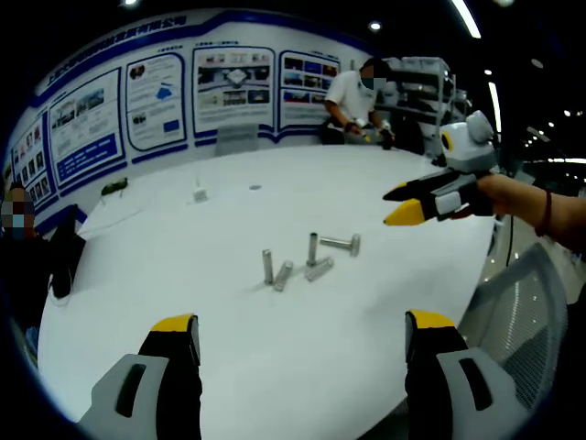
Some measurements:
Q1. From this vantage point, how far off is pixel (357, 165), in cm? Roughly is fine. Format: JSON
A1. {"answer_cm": 87}

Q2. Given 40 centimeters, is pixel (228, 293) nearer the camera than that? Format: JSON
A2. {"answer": true}

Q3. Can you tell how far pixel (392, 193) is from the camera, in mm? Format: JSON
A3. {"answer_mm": 279}

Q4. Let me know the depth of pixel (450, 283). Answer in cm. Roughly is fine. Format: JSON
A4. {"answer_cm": 26}

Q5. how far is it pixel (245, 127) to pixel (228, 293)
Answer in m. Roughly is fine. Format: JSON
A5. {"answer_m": 1.76}

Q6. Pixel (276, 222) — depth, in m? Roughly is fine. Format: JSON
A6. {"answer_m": 0.42}

